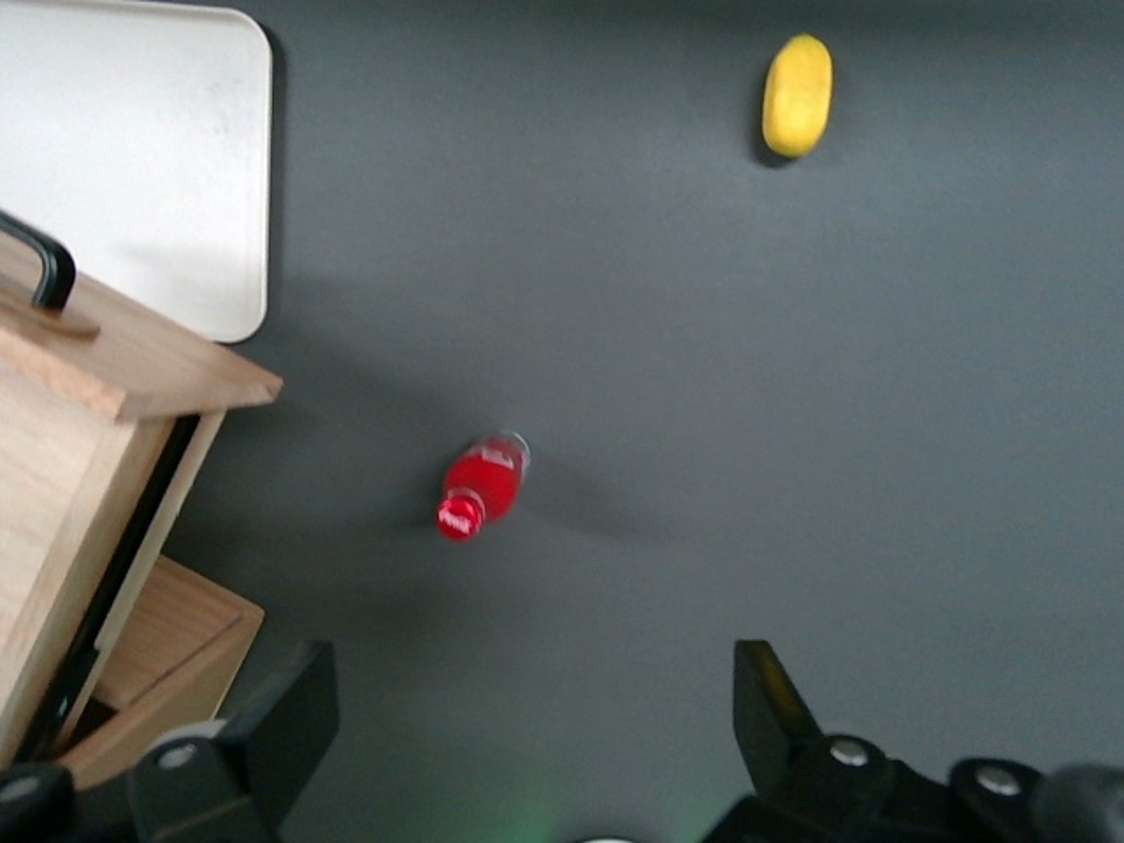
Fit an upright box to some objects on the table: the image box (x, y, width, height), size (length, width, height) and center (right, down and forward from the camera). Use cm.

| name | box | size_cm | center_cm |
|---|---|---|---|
| red soda bottle | [437, 432, 93, 109] | [5.7, 5.0, 15.2] | [-5.6, 4.1, 53.8] |

